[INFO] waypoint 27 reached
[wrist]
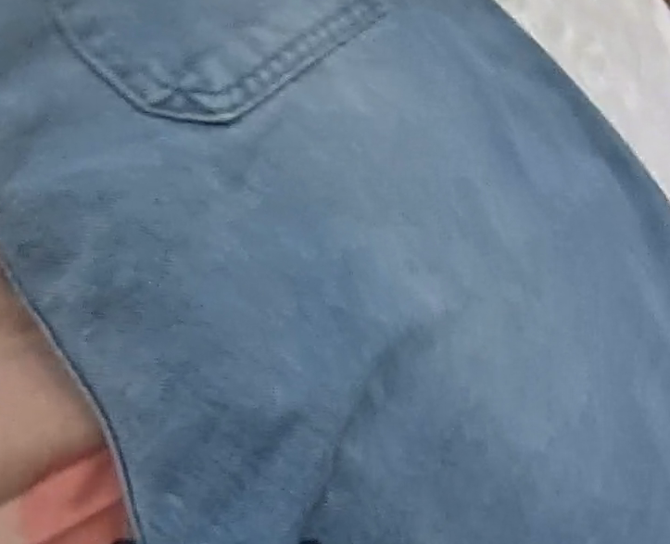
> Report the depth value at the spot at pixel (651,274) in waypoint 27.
about 0.298 m
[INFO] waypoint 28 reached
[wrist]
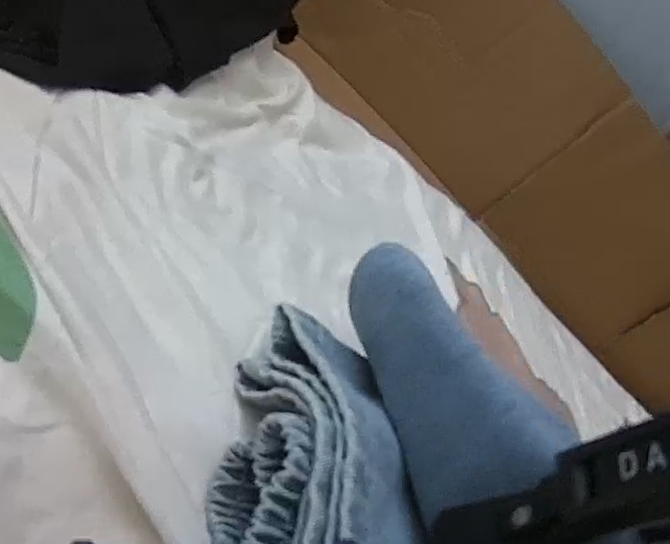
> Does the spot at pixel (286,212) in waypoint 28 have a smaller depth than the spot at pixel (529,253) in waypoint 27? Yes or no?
no
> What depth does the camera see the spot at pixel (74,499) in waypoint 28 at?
about 0.205 m
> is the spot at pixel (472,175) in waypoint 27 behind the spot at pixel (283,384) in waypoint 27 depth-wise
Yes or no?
yes
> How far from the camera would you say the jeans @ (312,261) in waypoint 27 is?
about 0.207 m
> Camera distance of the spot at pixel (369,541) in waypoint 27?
about 0.182 m
